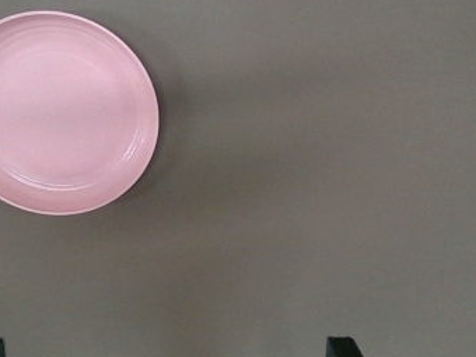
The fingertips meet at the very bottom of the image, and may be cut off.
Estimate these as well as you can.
the pink plate at (x=51, y=114) vertical alignment error from the gripper axis, hand camera: Up 6.0 centimeters.
the pink plate at (x=51, y=114) along-axis offset from the gripper tips: 37.1 centimeters.
end effector lateral offset to the pink plate at (x=51, y=114): Left 13.7 centimeters.
